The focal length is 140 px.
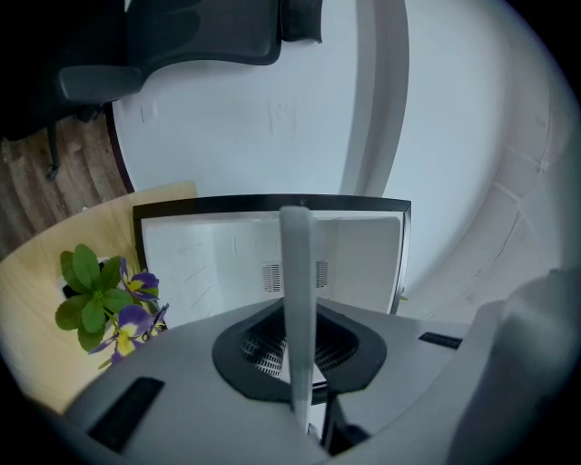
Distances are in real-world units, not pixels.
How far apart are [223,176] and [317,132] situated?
0.47m

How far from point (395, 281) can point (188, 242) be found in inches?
15.81

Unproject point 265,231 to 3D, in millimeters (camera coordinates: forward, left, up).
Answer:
(372, 70, 2)

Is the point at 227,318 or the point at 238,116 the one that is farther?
the point at 238,116

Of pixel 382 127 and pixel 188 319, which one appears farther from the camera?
pixel 382 127

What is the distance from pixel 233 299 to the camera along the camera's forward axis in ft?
1.25

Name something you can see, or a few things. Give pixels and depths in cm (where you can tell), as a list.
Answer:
- small plant (101, 304)
- shelf (245, 250): 37.2 cm

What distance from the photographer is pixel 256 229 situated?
14.52 inches

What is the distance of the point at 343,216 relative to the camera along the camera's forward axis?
18.3 centimetres

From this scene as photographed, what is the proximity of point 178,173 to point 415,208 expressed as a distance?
129.9 cm

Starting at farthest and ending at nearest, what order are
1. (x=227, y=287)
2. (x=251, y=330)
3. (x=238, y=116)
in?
(x=238, y=116) > (x=227, y=287) > (x=251, y=330)

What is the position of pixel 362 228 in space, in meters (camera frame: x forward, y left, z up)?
(0.281, -0.157, 0.008)

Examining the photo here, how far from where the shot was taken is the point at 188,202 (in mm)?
149

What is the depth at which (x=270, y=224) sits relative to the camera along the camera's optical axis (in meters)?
0.37

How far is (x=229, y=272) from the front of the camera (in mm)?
371

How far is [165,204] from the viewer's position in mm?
144

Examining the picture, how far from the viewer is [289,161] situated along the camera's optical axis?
0.58 meters

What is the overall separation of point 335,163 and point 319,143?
12.7cm
